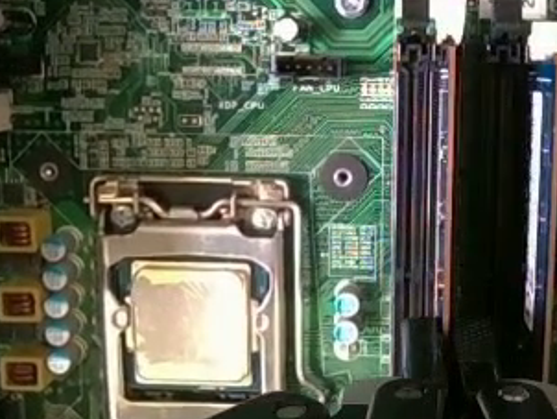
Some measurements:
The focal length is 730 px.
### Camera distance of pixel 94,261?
About 0.196 meters.

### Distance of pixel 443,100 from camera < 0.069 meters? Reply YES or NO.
NO.

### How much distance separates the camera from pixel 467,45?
About 0.155 meters.

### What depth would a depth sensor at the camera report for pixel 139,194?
About 0.188 meters.

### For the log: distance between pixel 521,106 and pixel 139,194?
About 0.095 meters.

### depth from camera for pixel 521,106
About 0.152 meters.

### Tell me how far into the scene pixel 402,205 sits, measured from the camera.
About 0.170 meters.

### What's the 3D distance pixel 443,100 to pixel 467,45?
About 0.014 meters.

